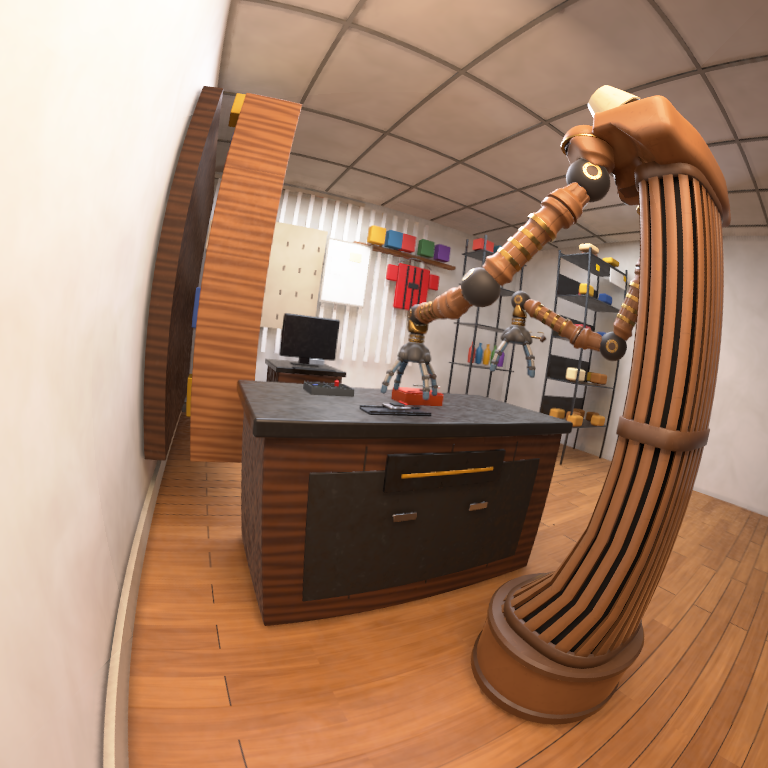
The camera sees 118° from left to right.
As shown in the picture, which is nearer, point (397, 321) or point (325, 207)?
point (325, 207)

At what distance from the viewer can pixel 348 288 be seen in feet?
14.911

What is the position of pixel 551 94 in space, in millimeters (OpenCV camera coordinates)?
(1128, -1950, 1792)

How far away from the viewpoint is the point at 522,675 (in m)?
0.819

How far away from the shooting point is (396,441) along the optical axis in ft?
4.166

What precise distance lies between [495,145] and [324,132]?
1.529 m

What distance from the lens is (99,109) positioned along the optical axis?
1.592 ft

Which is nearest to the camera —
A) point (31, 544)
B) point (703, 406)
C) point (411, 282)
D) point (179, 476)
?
point (31, 544)

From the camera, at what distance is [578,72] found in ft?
4.871

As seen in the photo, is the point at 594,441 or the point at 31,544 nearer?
the point at 31,544

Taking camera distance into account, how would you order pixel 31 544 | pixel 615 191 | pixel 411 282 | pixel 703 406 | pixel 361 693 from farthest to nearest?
pixel 411 282 > pixel 615 191 > pixel 361 693 > pixel 703 406 > pixel 31 544

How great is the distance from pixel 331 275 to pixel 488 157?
2335mm

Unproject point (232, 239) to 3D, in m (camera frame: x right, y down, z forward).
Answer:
(-0.781, -0.744, 1.710)

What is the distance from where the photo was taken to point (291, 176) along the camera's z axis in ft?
12.744

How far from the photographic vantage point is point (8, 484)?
376 millimetres

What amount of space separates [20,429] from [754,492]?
506.5 cm

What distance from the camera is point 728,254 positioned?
2744mm

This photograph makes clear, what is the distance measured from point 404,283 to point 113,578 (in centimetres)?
455.4

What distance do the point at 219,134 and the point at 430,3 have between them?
8.094 ft

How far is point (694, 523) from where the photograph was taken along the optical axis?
88.72 inches

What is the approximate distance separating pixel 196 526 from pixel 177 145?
2.032 metres

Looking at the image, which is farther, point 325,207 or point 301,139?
point 325,207

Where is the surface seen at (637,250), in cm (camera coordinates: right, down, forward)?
(334.3, -176.1, 389.7)
